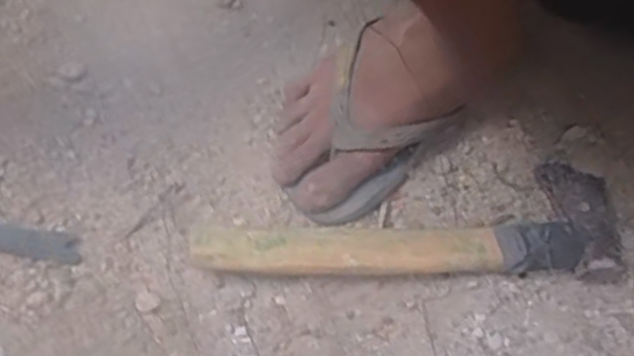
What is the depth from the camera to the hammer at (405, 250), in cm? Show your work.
Edges: (190, 236), (620, 245)
Real span parallel to the image plane ≈ 31.1 cm
Span in pixels = √((620 − 190)² + (245 − 236)²) = 430 px
Focal length ≈ 720 px
Distance = focal length × real span / span in pixels = 720 × 31.1 / 430 = 52.1 cm
